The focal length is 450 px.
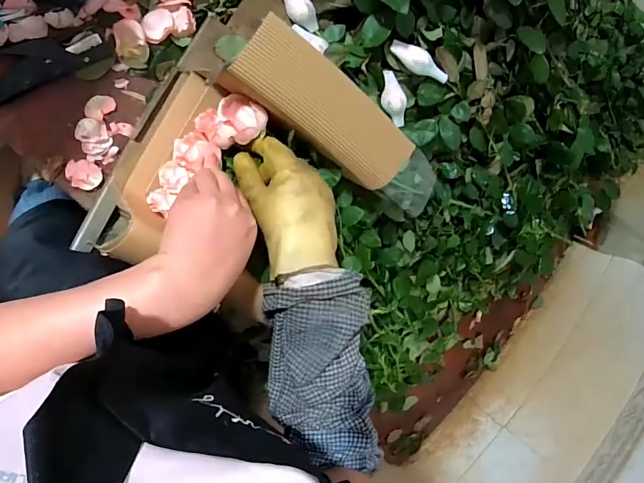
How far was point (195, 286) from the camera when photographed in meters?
0.314

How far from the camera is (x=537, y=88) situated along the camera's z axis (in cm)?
67.3

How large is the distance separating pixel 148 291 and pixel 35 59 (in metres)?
0.312

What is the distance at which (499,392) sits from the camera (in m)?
1.165

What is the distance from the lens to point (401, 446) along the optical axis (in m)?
1.094

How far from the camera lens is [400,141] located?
460 mm

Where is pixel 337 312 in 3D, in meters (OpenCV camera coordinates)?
(0.015, 0.061, 0.391)

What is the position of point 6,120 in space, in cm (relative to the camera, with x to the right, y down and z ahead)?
(-34.2, -15.0, 40.3)

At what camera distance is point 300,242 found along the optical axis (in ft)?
1.267

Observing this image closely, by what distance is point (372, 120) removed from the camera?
43.3 centimetres

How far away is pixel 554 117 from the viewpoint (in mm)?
692

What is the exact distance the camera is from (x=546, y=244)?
867mm

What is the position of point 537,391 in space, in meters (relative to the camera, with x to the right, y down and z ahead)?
(0.634, 0.380, 1.113)
